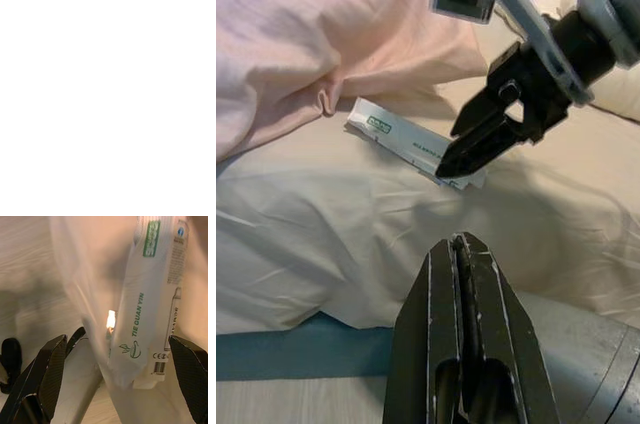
Q1. ok so the surface at <518, 311> and the packet at <399, 137>, which one is further away from the camera in this shot
a: the surface at <518, 311>
b: the packet at <399, 137>
A1. b

Q2. Judging from the image, how far is the packet at <399, 137> from the surface at <316, 32>?
a: 11.8 cm
b: 7.0 cm
A2. a

Q3. Is it the case that the surface at <307, 202> lies farther from the camera than the surface at <571, 233>?
a: Yes
b: No
A3. b

